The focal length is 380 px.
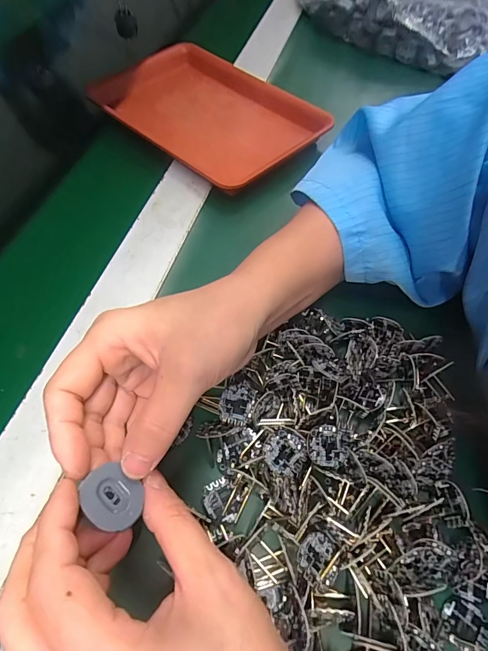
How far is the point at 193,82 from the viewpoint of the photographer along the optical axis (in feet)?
1.51

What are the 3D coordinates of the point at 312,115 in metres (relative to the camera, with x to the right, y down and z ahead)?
(0.071, -0.217, 0.394)

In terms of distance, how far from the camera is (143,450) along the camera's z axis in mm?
165

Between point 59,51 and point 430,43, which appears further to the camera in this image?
point 59,51

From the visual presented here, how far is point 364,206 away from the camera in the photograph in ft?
0.81

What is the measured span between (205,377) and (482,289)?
18.1cm

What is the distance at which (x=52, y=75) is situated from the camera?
111.7 centimetres

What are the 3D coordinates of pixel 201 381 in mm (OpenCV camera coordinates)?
(-19, 25, 172)

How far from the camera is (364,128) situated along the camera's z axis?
0.28 metres

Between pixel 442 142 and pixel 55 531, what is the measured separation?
27.8 cm

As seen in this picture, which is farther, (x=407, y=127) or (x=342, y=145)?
(x=342, y=145)

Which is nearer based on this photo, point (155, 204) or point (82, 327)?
point (82, 327)

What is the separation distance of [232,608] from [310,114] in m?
0.42

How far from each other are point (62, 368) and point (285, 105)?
0.37 meters

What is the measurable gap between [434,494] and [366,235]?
6.37 inches

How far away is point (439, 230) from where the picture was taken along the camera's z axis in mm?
230

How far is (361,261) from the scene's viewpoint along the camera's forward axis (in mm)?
255

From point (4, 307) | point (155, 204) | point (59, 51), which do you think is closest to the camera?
point (155, 204)

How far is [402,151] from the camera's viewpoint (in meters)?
0.24

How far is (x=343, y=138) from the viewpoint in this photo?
0.31 meters

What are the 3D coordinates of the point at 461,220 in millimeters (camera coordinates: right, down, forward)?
(126, -61, 221)

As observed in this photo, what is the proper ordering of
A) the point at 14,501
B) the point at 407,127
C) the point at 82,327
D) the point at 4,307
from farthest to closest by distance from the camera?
the point at 4,307
the point at 82,327
the point at 407,127
the point at 14,501

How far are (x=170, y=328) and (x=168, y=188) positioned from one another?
223 millimetres
